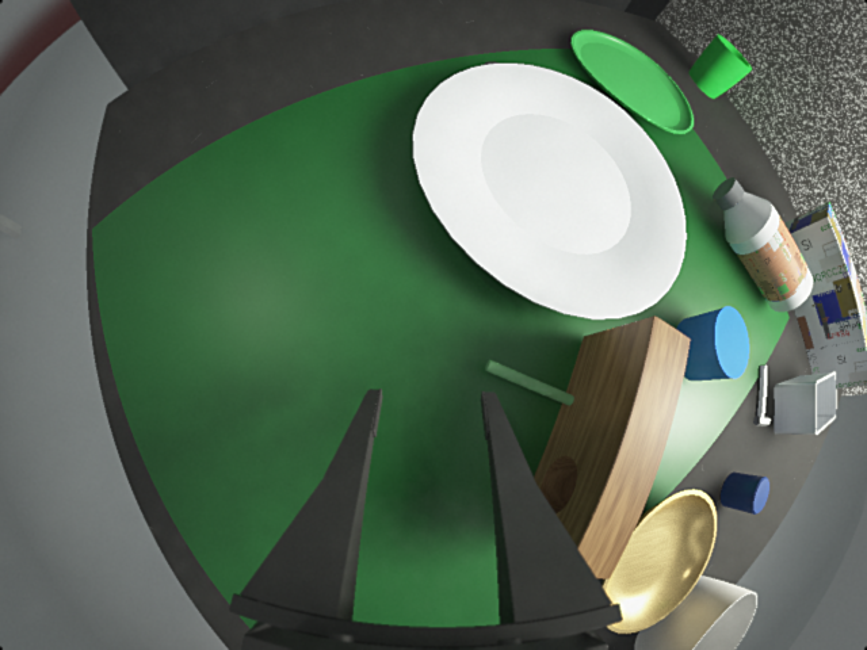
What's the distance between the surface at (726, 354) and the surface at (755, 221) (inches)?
~5.3 inches

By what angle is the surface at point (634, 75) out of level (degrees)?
~0 deg

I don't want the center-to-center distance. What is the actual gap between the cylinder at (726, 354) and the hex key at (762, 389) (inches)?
~3.5 inches

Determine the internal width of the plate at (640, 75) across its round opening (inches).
~6.1 inches

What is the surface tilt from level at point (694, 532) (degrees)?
~40 deg

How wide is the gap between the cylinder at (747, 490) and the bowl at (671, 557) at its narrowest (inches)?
~1.3 inches

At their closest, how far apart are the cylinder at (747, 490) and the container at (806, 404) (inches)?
~3.3 inches

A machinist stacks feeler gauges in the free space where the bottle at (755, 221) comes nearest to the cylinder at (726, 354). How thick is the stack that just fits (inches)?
~3.4 inches

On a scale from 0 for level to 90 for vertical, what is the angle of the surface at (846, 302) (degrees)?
~90 deg

